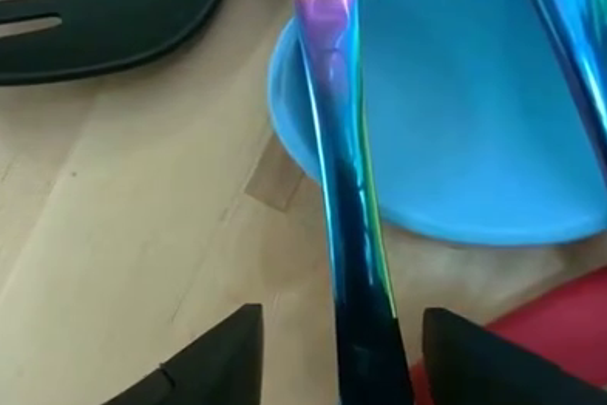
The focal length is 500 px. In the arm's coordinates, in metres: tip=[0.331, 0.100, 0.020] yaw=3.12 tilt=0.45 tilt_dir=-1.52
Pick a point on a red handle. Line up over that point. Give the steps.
Red handle: pixel (541, 328)
Spot straight below the gripper: (345, 326)
Offset right in the image: about 0.044 m
Offset up in the image: about 0.000 m
Image right, in the arm's axes = (cos(yaw), sin(yaw)) = (cos(3.12), sin(3.12)) = (-1.000, 0.022)
Image up, in the arm's axes = (-sin(yaw), cos(yaw)) = (-0.022, -1.000)
Move = offset right * image right + offset up * image up = 0.044 * (-1.000, 0.022) + 0.000 * (-0.022, -1.000) = (-0.044, 0.001) m
Target = tip + move = (0.331, 0.100) + (-0.044, 0.001) = (0.287, 0.101) m
Length of the move = sqrt((-0.044)^2 + 0.001^2) = 0.044 m
Lined up before the move (within 0.02 m)? 0.044 >= 0.02, so no
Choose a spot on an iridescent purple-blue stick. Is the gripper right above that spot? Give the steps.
Iridescent purple-blue stick: pixel (345, 221)
Spot straight below the gripper: (345, 326)
Offset right in the image: about 0.001 m
Offset up in the image: about 0.023 m
Image right, in the arm's axes = (cos(yaw), sin(yaw)) = (cos(3.12), sin(3.12)) = (-1.000, 0.022)
Image up, in the arm's axes = (-sin(yaw), cos(yaw)) = (-0.022, -1.000)
Move = offset right * image right + offset up * image up = 0.001 * (-1.000, 0.022) + 0.023 * (-0.022, -1.000) = (-0.002, -0.023) m
Target = tip + move = (0.331, 0.100) + (-0.002, -0.023) = (0.329, 0.077) m
Length of the move = sqrt((-0.002)^2 + (-0.023)^2) = 0.023 m
Lined up (within 0.02 m)? 0.023 >= 0.02, so no
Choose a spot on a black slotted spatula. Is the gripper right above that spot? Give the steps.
Black slotted spatula: pixel (17, 13)
Spot straight below the gripper: (345, 326)
Offset right in the image: about -0.087 m
Offset up in the image: about 0.084 m
Image right, in the arm's axes = (cos(yaw), sin(yaw)) = (cos(3.12), sin(3.12)) = (-1.000, 0.022)
Image up, in the arm's axes = (-sin(yaw), cos(yaw)) = (-0.022, -1.000)
Move = offset right * image right + offset up * image up = -0.087 * (-1.000, 0.022) + 0.084 * (-0.022, -1.000) = (0.085, -0.086) m
Target = tip + move = (0.331, 0.100) + (0.085, -0.086) = (0.416, 0.014) m
Length of the move = sqrt(0.085^2 + (-0.086)^2) = 0.121 m
Lined up (within 0.02 m)? 0.121 >= 0.02, so no
